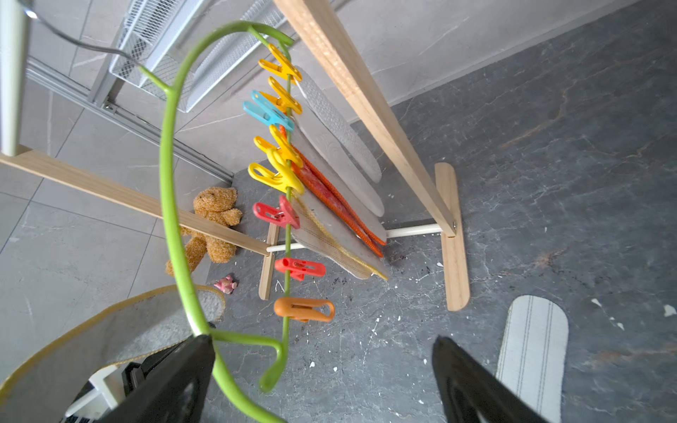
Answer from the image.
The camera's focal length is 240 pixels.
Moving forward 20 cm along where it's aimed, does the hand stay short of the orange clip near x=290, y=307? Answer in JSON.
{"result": false}
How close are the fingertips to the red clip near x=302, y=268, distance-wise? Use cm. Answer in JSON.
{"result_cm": 11.7}
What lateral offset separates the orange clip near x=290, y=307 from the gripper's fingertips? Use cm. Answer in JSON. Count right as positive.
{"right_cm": -3.0}
